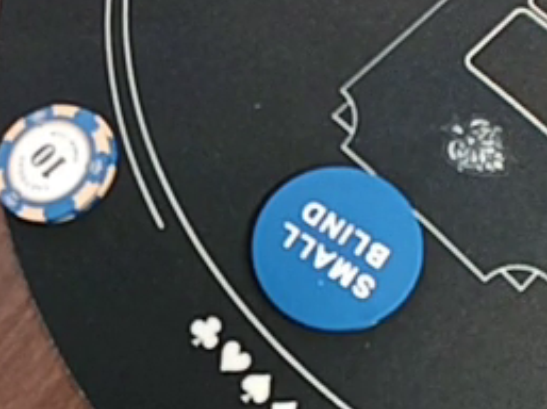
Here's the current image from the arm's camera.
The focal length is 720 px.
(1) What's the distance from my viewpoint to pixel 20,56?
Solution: The camera is 245 mm from pixel 20,56.
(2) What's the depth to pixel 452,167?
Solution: Somewhere near 212 mm.
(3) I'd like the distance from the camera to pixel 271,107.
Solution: 225 mm or so.
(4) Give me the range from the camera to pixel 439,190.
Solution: Its depth is about 210 mm.
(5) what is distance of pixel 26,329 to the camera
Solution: Somewhere near 210 mm.
